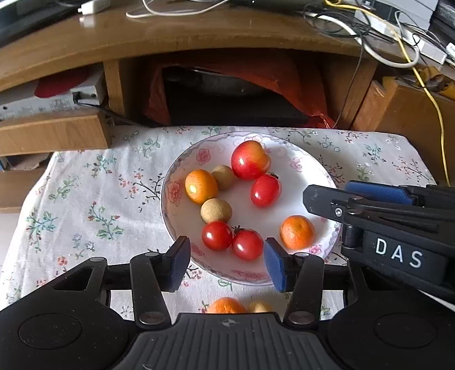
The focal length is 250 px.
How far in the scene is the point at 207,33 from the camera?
9.65 inches

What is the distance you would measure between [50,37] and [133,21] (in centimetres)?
14.4

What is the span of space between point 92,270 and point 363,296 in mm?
93

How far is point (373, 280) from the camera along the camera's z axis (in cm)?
7.6

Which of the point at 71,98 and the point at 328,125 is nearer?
the point at 71,98

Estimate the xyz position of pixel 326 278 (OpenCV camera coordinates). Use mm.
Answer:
(39, 37, 90)

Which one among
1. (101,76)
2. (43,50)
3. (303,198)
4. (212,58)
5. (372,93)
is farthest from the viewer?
(372,93)

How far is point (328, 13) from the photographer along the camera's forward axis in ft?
1.052

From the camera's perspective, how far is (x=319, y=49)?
0.287 meters

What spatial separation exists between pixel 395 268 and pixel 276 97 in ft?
1.362

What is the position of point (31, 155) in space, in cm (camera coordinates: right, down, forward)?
(-45.3, -6.7, 45.3)

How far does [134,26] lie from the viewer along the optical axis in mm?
261

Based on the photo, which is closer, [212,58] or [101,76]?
[101,76]

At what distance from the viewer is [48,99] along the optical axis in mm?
277

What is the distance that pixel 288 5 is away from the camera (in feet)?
1.073

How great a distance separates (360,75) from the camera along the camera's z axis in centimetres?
39.5

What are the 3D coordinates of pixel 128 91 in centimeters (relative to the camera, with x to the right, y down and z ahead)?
(-14.1, -13.3, 32.4)

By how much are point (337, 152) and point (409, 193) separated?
0.702 feet

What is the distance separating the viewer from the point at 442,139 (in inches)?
14.04

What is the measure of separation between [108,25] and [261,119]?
290 mm

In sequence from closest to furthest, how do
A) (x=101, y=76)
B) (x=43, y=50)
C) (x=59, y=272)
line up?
(x=59, y=272)
(x=43, y=50)
(x=101, y=76)

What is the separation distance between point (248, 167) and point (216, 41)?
0.149m
